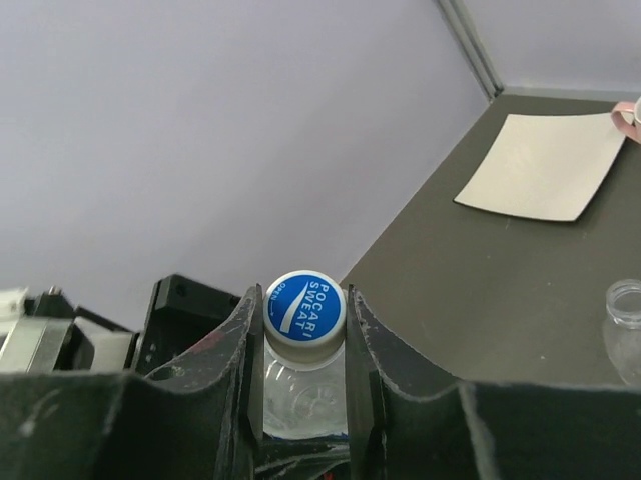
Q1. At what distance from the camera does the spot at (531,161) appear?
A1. The estimated depth of the spot at (531,161) from the camera is 663 millimeters.

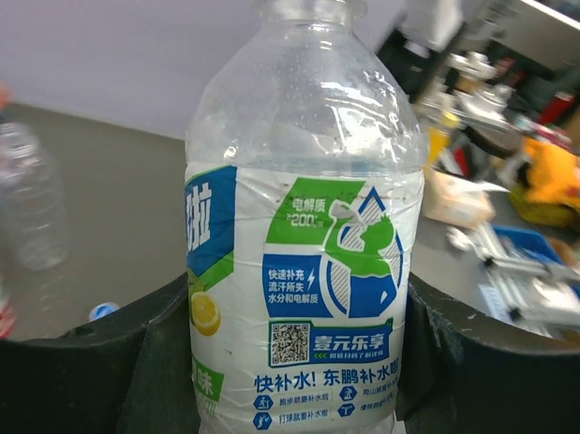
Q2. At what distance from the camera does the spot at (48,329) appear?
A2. The estimated depth of the spot at (48,329) from the camera is 441 millimeters.

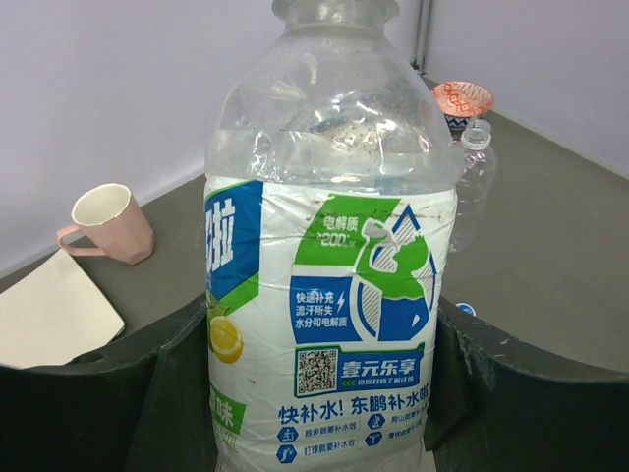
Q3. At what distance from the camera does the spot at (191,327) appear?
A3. The estimated depth of the spot at (191,327) from the camera is 95 millimeters.

